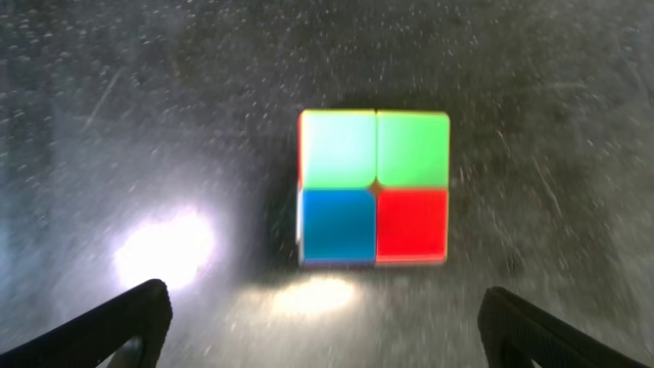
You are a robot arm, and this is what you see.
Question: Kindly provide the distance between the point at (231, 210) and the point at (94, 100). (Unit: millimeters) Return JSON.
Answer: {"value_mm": 79}

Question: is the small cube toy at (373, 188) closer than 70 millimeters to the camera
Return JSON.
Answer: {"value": false}

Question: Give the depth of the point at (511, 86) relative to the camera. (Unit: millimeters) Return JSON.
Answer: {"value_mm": 164}

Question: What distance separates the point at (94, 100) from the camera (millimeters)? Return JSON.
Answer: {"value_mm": 150}

